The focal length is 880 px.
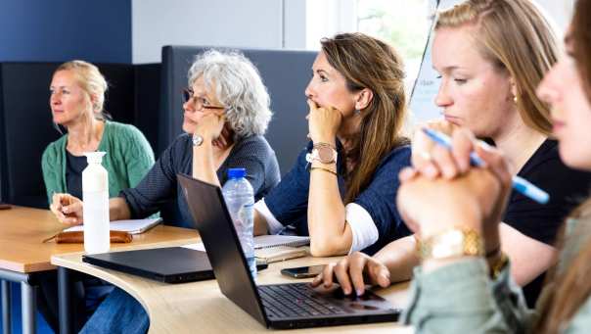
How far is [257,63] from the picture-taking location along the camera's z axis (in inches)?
144

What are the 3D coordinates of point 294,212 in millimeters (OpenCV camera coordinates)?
(-4, 120, 2336)

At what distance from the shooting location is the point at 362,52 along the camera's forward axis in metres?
2.19

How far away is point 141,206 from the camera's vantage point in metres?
2.79

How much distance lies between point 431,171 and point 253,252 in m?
0.91

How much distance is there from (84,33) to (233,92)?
2546 mm

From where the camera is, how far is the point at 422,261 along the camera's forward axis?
905 millimetres

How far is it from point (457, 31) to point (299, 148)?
2.20 metres

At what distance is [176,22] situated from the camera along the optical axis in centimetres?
486

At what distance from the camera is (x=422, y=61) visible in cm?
350

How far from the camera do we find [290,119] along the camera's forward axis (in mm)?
3740

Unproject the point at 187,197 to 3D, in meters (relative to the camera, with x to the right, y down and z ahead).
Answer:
(-0.19, 0.05, 1.54)

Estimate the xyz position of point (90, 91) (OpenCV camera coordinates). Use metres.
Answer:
(-0.85, -0.31, 3.66)

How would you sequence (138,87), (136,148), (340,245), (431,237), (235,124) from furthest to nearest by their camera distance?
(138,87), (136,148), (235,124), (340,245), (431,237)

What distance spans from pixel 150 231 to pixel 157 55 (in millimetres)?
2678

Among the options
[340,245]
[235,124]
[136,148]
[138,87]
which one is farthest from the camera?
[138,87]

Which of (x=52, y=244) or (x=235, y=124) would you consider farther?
(x=235, y=124)

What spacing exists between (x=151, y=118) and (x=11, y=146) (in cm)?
66

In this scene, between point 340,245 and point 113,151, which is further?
point 113,151

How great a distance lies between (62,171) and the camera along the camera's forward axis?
350 cm

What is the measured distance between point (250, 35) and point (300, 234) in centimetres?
243

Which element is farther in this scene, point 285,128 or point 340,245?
point 285,128

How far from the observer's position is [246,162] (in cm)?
273
